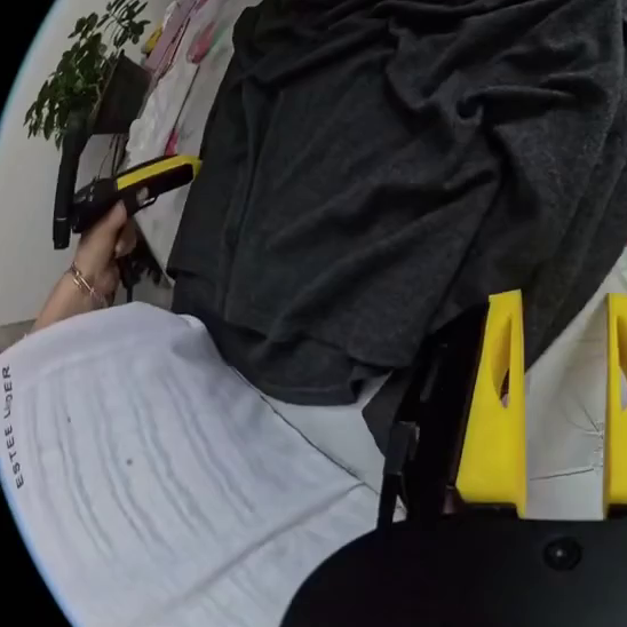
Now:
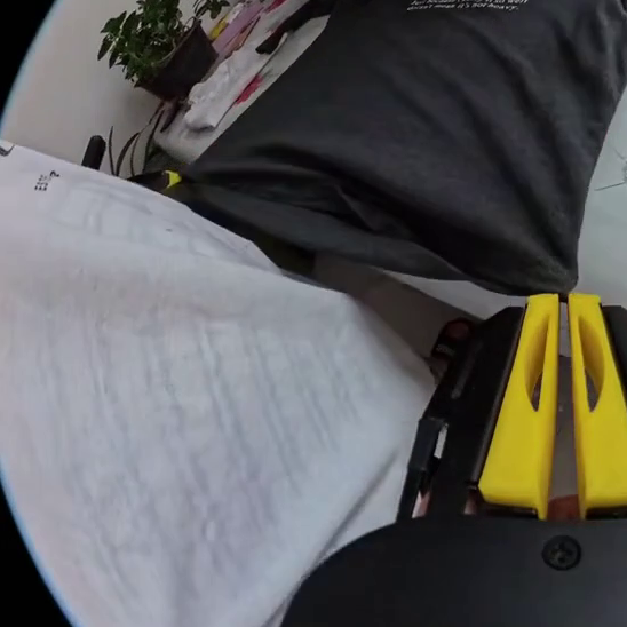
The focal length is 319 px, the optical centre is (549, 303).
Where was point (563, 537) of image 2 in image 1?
on the gripper
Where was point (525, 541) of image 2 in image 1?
on the gripper
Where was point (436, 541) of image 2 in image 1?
on the gripper
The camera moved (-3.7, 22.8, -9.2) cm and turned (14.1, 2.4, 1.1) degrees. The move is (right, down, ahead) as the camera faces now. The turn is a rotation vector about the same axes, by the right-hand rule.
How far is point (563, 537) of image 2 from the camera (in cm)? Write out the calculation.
In image 1: it moves with the camera, so can't triangulate
Depth by eye ≈ 4.6 cm
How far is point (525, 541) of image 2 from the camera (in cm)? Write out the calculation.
In image 1: it moves with the camera, so can't triangulate
Depth by eye ≈ 4.5 cm
